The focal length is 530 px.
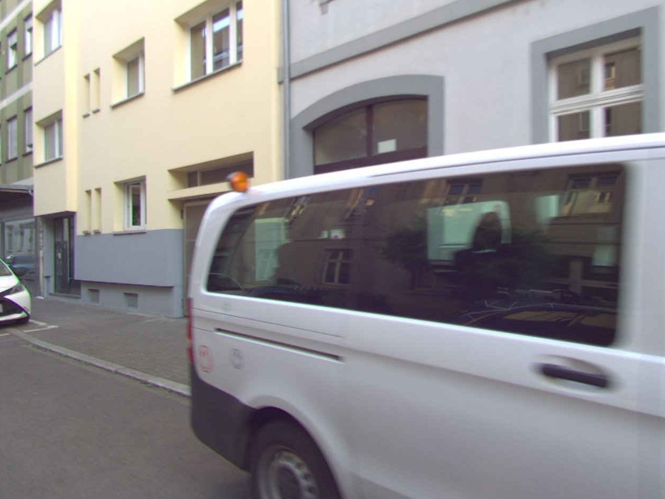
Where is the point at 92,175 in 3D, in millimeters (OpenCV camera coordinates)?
(-5912, -1792, 13629)

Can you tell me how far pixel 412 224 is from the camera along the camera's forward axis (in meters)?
2.10

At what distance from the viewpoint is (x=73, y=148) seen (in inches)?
566

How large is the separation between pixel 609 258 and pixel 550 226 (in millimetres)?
291

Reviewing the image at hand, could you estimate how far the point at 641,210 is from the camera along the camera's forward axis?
1562 millimetres

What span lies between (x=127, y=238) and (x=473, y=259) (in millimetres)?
11537

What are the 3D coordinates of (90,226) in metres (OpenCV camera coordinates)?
(-6.18, -0.58, 14.19)

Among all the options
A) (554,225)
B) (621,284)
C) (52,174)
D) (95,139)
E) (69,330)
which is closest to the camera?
(621,284)

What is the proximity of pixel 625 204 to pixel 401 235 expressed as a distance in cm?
89

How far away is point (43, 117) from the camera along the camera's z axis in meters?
15.4

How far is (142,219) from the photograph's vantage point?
1233 centimetres

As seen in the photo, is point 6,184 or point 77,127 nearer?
point 77,127

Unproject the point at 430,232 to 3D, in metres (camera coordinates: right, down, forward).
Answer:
(0.38, -0.06, 2.04)

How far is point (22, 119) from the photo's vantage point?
18002 millimetres

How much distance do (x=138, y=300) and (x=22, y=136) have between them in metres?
9.45

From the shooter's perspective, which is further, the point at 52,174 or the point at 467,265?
the point at 52,174

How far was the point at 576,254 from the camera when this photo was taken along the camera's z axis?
167 cm

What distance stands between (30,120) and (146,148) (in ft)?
28.5

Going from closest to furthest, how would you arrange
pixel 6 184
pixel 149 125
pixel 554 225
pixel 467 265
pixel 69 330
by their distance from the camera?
pixel 554 225
pixel 467 265
pixel 69 330
pixel 149 125
pixel 6 184

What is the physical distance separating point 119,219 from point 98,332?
3.63 m

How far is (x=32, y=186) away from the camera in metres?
16.1

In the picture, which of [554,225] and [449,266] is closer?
[554,225]

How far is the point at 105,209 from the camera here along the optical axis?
13.1 meters
